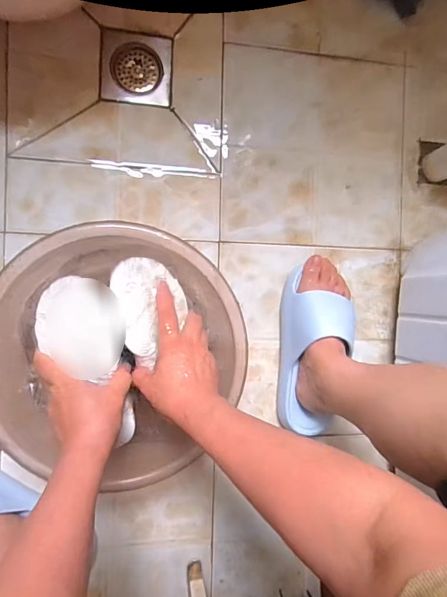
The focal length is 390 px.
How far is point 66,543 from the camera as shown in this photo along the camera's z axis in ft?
0.965

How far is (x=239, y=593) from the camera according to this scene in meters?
0.588

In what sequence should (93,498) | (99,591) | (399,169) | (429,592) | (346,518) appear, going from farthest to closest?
(399,169)
(99,591)
(93,498)
(346,518)
(429,592)

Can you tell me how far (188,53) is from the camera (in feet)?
1.938

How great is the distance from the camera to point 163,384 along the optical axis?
0.409 m

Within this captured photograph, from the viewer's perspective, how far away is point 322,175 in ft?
2.015

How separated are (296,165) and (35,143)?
1.258 ft

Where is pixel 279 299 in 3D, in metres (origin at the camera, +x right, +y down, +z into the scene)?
(0.086, 0.001, 0.595)

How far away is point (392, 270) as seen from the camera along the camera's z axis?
0.634 meters

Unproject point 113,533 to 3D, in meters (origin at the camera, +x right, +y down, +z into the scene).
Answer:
(-0.159, 0.340, 0.563)

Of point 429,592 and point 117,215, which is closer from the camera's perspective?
point 429,592

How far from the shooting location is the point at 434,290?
1.720 feet

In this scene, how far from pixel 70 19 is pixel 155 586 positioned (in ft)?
2.725

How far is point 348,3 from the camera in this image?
62.1cm

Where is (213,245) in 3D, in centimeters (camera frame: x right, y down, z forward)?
(-1.5, -8.0, 58.6)

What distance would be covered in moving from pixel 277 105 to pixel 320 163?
0.108 meters

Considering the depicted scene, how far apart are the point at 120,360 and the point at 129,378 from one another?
25mm

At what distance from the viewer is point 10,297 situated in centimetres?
45.1

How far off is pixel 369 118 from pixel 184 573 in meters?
0.760

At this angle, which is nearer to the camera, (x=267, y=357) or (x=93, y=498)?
(x=93, y=498)

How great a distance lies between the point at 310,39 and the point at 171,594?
87.3 centimetres

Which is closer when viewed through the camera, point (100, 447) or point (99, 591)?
point (100, 447)

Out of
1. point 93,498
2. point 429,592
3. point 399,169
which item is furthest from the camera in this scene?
point 399,169
